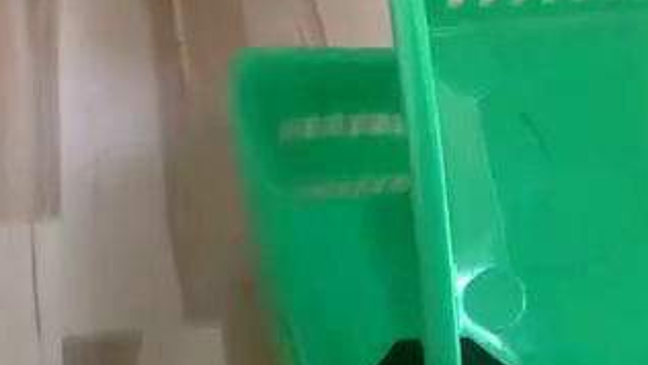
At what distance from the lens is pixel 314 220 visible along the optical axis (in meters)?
0.203

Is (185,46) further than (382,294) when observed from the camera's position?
Yes

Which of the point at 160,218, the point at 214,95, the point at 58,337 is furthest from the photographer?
the point at 214,95

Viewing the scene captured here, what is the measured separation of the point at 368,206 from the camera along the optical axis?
0.207 m

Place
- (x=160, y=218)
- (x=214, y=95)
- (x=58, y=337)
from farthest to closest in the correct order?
(x=214, y=95)
(x=160, y=218)
(x=58, y=337)

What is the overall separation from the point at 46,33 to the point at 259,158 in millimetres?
83

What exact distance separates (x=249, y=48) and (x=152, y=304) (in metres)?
0.101

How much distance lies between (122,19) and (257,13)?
0.153 ft

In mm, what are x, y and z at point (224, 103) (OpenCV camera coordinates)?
(-32, -25, 225)

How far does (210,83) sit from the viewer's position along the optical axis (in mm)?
229

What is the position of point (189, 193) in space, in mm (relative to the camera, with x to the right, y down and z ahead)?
(-40, 4, 204)

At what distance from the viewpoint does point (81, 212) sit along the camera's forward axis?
195 millimetres

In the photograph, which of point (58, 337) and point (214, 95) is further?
point (214, 95)

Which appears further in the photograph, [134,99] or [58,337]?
[134,99]

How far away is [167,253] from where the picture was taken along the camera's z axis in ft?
0.629

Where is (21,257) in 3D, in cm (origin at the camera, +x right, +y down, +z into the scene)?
(-8.1, 2.1, 18.4)

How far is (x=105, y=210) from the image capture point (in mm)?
196

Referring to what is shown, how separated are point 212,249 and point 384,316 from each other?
0.054 meters

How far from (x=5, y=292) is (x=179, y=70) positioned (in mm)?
90

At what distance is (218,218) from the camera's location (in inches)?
7.90

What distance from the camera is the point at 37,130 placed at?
0.208m

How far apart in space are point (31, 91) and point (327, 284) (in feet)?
0.359

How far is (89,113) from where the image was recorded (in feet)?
0.702
